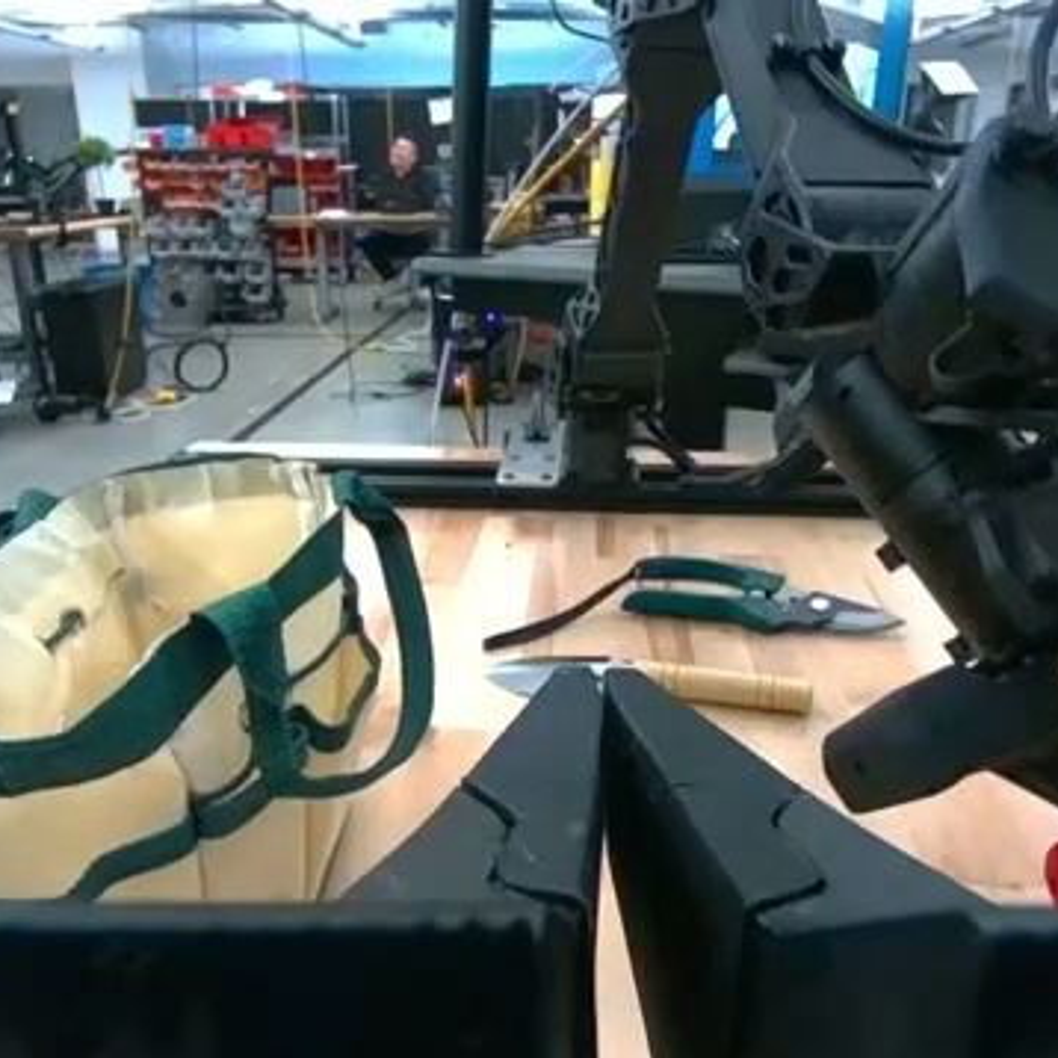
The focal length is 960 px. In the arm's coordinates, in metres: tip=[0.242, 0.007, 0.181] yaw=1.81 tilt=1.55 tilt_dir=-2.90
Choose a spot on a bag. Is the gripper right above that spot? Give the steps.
Bag: pixel (36, 769)
Going straight down, the gripper lands: below the picture
Gap right in the picture: about -0.120 m
Gap up in the picture: about 0.087 m
Picture right, in the arm's axes = (cos(yaw), sin(yaw)) = (cos(1.81), sin(1.81)) = (-0.237, 0.972)
Picture up, in the arm's axes = (-sin(yaw), cos(yaw)) = (-0.972, -0.237)
Move = gap right * picture right + gap up * picture up = -0.120 * (-0.237, 0.972) + 0.087 * (-0.972, -0.237) = (-0.056, -0.137) m
Target = tip + move = (0.242, 0.007) + (-0.056, -0.137) = (0.186, -0.130) m
Distance to move = sqrt((-0.056)^2 + (-0.137)^2) = 0.148 m
Lined up (within 0.02 m)? 0.148 >= 0.02, so no
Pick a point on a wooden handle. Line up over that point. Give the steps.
Wooden handle: pixel (719, 681)
Going straight down, the gripper lands: below the picture
Gap right in the picture: about 0.094 m
Gap up in the picture: about 0.351 m
Picture right, in the arm's axes = (cos(yaw), sin(yaw)) = (cos(1.81), sin(1.81)) = (-0.237, 0.972)
Picture up, in the arm's axes = (-sin(yaw), cos(yaw)) = (-0.972, -0.237)
Move = gap right * picture right + gap up * picture up = 0.094 * (-0.237, 0.972) + 0.351 * (-0.972, -0.237) = (-0.363, 0.008) m
Target = tip + move = (0.242, 0.007) + (-0.363, 0.008) = (-0.121, 0.015) m
Distance to move = sqrt((-0.363)^2 + 0.008^2) = 0.363 m
Lined up to begin with (within 0.02 m)? 0.363 >= 0.02, so no
